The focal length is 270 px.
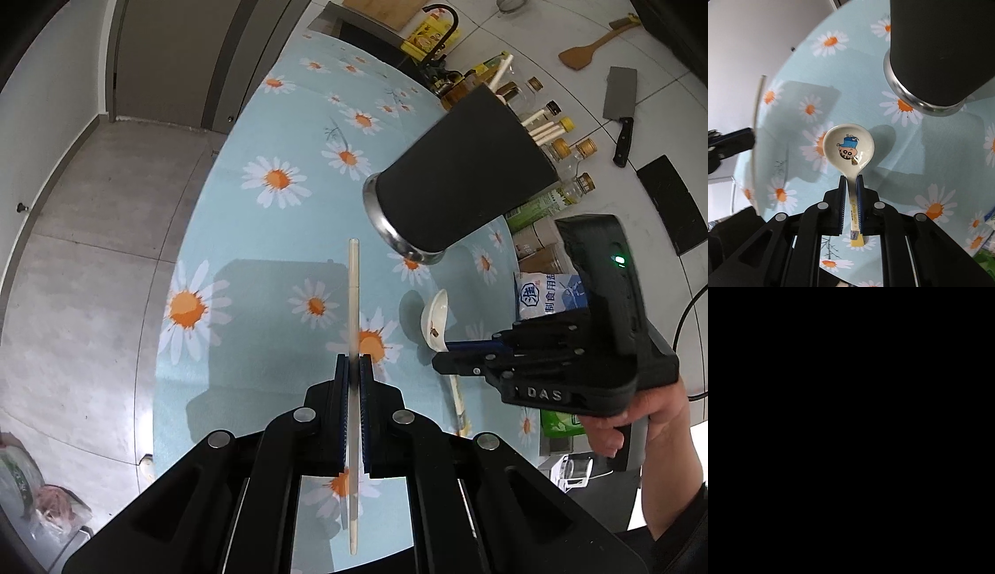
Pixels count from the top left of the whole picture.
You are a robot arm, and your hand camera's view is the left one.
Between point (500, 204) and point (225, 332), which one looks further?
point (500, 204)

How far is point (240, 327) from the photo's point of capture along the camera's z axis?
16.2cm

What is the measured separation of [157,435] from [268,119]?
0.29 metres

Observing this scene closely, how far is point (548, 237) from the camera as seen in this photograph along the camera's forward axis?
375mm

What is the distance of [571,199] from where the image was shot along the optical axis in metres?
0.35

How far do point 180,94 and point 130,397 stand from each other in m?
1.38

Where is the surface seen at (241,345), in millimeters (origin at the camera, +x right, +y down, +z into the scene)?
(-72, 31, 159)

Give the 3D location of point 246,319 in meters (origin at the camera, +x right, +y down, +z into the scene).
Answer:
(-0.070, 0.015, 0.166)

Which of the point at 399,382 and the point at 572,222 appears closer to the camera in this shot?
the point at 572,222

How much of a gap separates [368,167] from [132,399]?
1.03m

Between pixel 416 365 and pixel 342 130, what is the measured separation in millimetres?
281

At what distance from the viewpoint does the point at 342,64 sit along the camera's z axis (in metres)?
0.39

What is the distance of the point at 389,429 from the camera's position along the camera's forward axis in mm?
77

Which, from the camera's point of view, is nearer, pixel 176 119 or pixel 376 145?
pixel 376 145

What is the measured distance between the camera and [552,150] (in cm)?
34.0

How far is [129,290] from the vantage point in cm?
78.3

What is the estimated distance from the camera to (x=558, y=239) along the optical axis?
1.202ft
